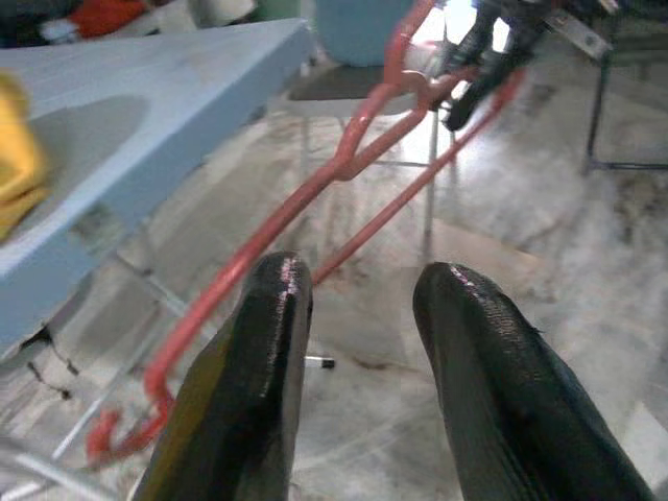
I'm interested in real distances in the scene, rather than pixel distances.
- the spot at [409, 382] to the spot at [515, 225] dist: 569 millimetres
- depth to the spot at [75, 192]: 330 millimetres
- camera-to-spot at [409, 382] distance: 960 millimetres
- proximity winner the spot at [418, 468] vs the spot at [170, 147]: The spot at [170, 147]
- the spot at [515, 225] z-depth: 1223 millimetres
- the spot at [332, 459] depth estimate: 889 millimetres
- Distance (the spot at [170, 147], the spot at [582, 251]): 1080 millimetres
